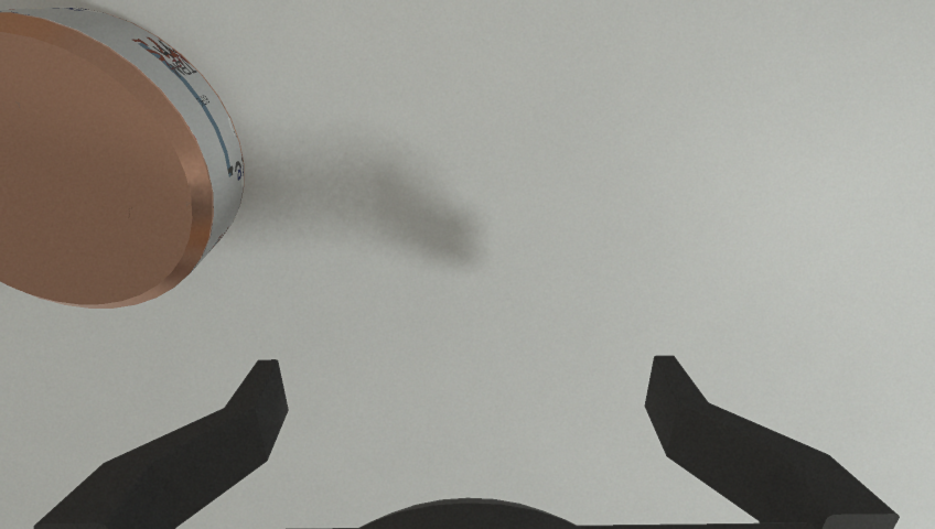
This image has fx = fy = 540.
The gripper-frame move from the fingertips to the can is 96 millimetres left, 60 millimetres up and 20 millimetres forward.
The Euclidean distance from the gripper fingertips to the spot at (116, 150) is 113 millimetres.
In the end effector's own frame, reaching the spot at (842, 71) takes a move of 121 millimetres right, 77 millimetres up and 59 millimetres forward.
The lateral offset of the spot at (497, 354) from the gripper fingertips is 13 millimetres right.
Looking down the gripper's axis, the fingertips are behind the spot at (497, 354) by 58 millimetres.
